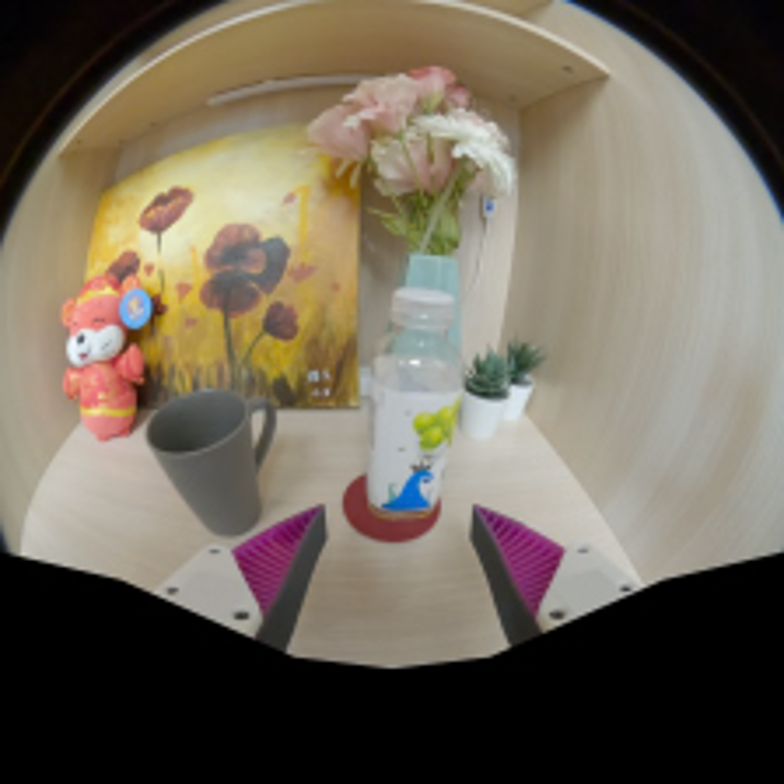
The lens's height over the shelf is 8.6 inches.
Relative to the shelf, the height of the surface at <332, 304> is 5.5 inches.
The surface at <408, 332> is 6.5 inches above the shelf.
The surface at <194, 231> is 9.8 inches above the shelf.
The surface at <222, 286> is 6.6 inches above the shelf.
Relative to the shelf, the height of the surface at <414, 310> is 7.1 inches.
